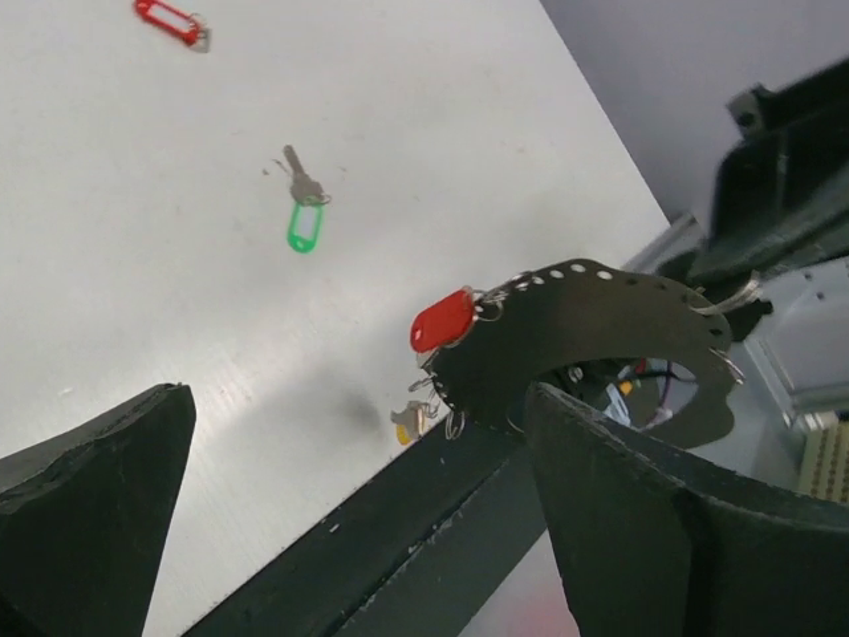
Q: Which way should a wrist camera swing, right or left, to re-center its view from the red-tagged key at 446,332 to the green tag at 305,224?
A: left
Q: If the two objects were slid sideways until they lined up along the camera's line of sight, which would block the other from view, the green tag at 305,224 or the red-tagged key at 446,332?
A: the red-tagged key
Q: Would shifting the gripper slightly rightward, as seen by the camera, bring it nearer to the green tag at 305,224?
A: no
